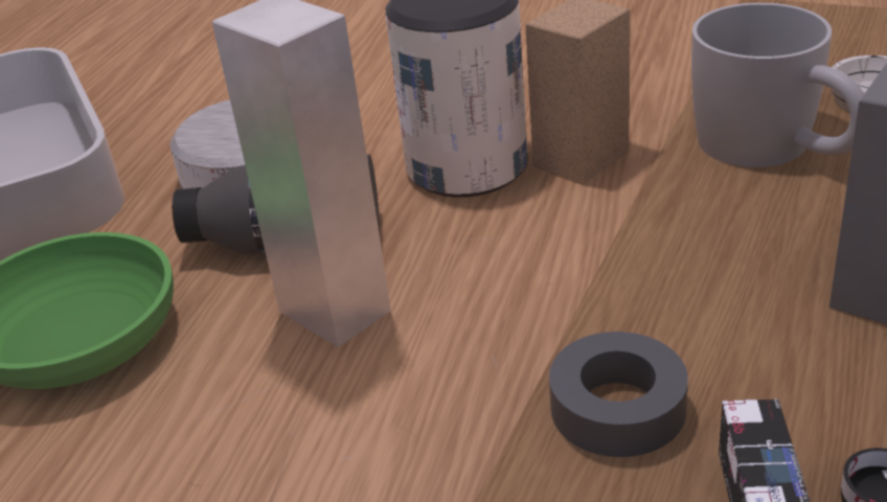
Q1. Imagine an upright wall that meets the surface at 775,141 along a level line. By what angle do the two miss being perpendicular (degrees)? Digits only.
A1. 82

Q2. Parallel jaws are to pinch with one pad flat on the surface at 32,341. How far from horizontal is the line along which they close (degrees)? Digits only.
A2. 90

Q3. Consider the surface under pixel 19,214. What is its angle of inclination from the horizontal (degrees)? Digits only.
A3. 90

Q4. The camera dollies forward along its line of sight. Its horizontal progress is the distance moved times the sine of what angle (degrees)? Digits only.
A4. 55

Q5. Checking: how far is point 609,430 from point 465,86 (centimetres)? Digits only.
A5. 22.2

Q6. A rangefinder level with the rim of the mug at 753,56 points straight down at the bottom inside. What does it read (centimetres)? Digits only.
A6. 6.8

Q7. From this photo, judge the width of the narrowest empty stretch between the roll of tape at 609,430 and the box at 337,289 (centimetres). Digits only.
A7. 10.3

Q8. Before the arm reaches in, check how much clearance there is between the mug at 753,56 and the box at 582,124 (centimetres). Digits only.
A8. 3.6

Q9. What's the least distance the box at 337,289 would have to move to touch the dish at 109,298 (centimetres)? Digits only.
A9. 4.9

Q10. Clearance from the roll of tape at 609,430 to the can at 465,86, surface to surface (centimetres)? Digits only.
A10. 16.0

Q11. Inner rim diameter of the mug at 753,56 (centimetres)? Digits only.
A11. 7.1

